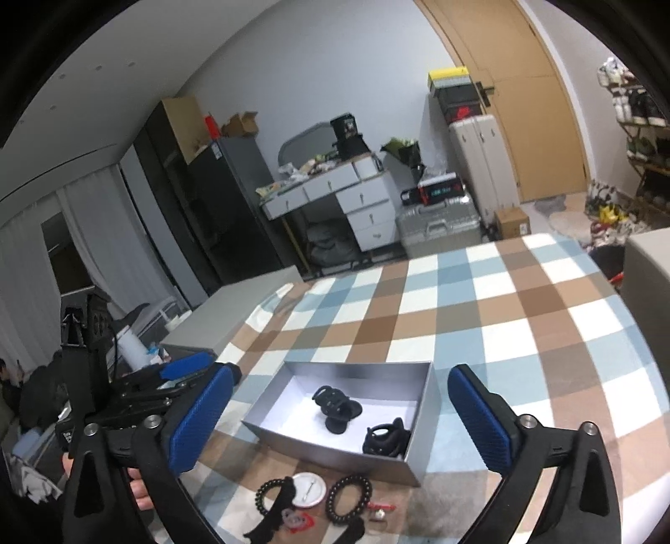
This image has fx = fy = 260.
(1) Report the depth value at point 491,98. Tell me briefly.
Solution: Depth: 129.6 centimeters.
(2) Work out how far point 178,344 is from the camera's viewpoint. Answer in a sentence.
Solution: The camera is 61.1 centimeters from point 178,344.
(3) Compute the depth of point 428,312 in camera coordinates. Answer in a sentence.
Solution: I'd estimate 37.9 centimeters.
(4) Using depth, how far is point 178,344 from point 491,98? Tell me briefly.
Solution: Straight line: 236.4 centimeters.
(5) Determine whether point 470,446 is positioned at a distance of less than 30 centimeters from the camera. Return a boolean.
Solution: True
